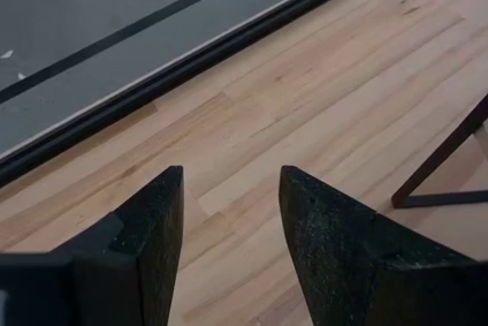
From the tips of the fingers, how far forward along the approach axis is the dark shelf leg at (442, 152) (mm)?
147 millimeters
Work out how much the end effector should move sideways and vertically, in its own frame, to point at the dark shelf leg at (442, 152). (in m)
0.161 meters to the right, 0.056 meters down
